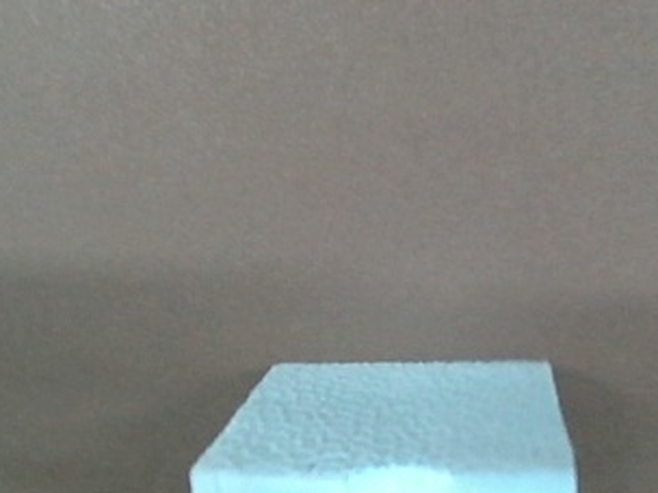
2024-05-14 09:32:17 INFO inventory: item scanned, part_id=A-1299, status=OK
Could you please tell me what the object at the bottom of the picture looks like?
A pale blue, textured block

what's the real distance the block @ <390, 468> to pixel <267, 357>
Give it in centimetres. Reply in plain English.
In the real scene, the block @ <390, 468> and pixel <267, 357> are separated by 5.6 centimetres, point to point.

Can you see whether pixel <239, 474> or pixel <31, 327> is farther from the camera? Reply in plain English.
When pixel <239, 474> and pixel <31, 327> are compared by camera distance, the farther is pixel <31, 327>.

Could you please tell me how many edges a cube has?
A cube has twelve edges.

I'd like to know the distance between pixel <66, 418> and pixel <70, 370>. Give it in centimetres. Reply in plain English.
The direct distance between pixel <66, 418> and pixel <70, 370> works out to 1.1 centimetres.

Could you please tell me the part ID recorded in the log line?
A-1299

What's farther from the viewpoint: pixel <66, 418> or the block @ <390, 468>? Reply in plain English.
Checking pixel <66, 418> against the block @ <390, 468>, the farther from the camera turns out to be pixel <66, 418>.

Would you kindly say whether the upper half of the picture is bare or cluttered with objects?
The upper half is bare, showing only a plain background.

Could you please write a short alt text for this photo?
A pale, rough-textured block in front of a plain brownish background.

